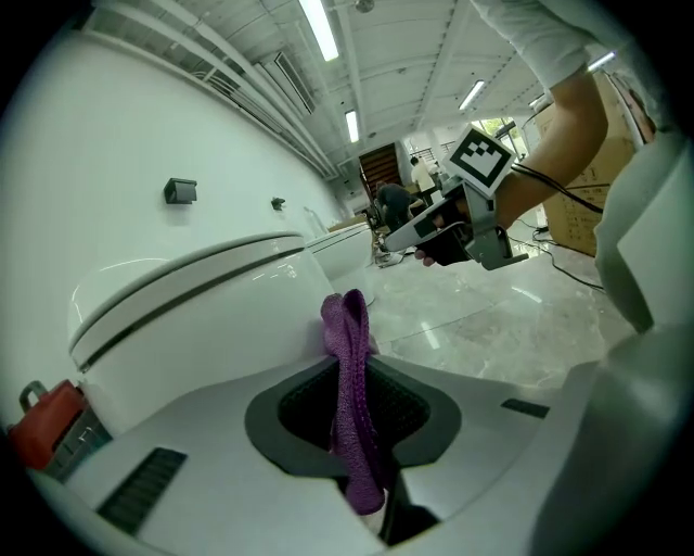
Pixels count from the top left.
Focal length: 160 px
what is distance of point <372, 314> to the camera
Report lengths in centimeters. 84.3 cm from the camera.
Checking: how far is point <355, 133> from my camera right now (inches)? I'd estimate 122.1 in.
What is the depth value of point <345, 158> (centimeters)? About 465.6 cm from the camera.
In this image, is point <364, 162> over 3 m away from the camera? yes
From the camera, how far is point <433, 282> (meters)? Maybe 0.871 m.
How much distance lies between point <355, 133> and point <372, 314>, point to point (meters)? Approximately 4.190 m.
